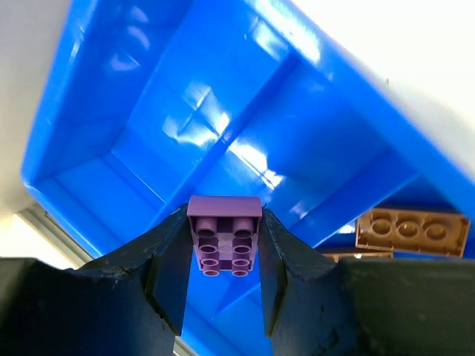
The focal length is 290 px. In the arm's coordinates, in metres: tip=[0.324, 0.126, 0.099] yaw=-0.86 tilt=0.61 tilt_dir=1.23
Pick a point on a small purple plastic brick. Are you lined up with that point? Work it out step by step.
Small purple plastic brick: at (225, 222)
Going straight down, the gripper lands at: (225, 213)
Gap right in the picture ≈ 0.006 m
Gap up in the picture ≈ 0.004 m
Picture right, in the arm's axes = (cos(yaw), sin(yaw)) = (cos(-0.86), sin(-0.86)) = (0.652, -0.758)
Picture up, in the arm's axes = (-sin(yaw), cos(yaw)) = (0.758, 0.652)
Move = gap right × picture right + gap up × picture up = 0.006 × (0.652, -0.758) + 0.004 × (0.758, 0.652) = (0.007, -0.002) m
New position = tip + move = (0.324, 0.126) + (0.007, -0.002) = (0.331, 0.124) m
Length of the move = √(0.007² + (-0.002)²) = 0.007 m
Lined up (within 0.02 m)? 0.007 < 0.02, so yes
